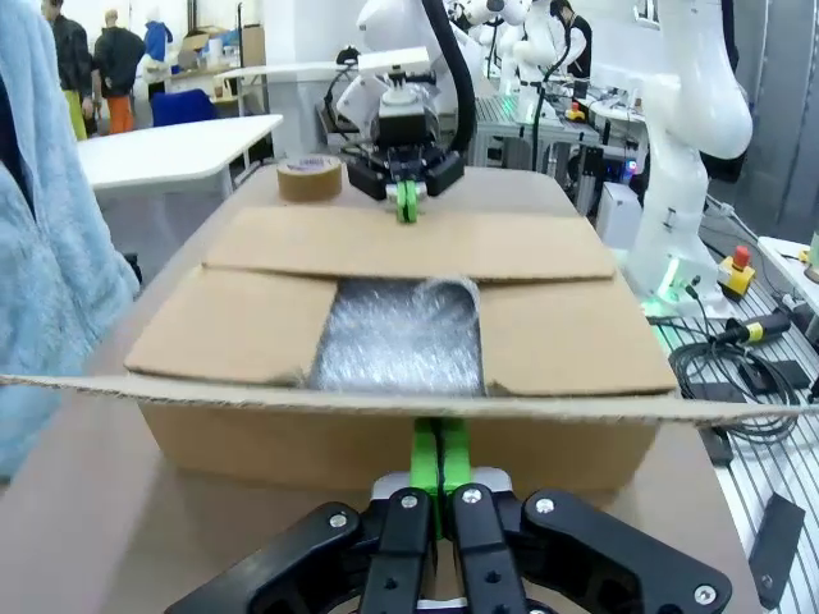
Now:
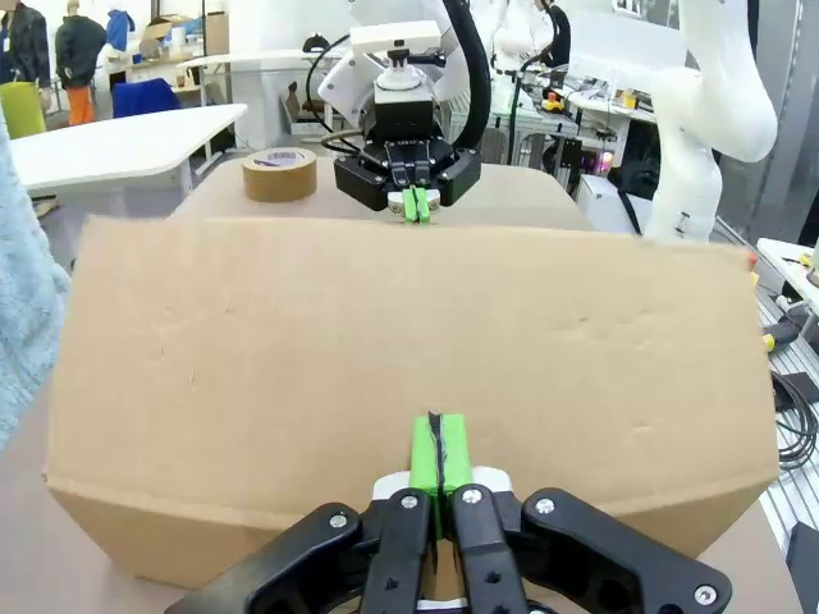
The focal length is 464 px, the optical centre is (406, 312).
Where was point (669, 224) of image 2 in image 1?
[658, 219]
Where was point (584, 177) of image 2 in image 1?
[606, 184]
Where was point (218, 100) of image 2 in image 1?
[255, 110]
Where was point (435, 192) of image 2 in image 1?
[423, 185]
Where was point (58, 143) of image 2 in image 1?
[105, 149]
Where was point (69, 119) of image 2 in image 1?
[110, 127]
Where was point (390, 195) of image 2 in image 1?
[388, 188]
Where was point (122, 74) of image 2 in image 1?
[161, 84]
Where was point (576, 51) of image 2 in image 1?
[598, 62]
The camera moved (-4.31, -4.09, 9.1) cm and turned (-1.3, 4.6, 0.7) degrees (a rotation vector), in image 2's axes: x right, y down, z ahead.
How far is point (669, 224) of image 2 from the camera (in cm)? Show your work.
In image 1: (658, 219)
Lens distortion: too large to triangulate
Depth ≈ 63.8 cm
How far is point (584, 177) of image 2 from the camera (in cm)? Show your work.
In image 1: (606, 184)
Lens distortion: too large to triangulate
Depth ≈ 203.7 cm
